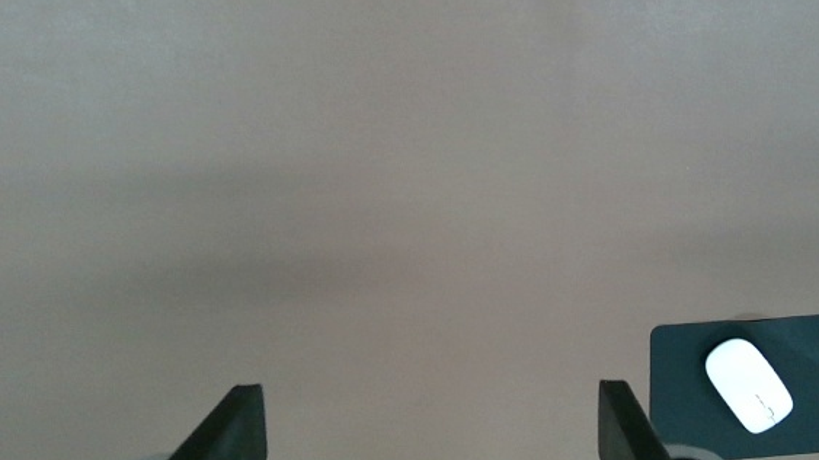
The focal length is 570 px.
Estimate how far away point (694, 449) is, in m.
0.593
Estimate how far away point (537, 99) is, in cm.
52.0
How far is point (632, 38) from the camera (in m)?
0.514
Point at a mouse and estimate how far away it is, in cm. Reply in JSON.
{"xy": [742, 376], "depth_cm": 55.9}
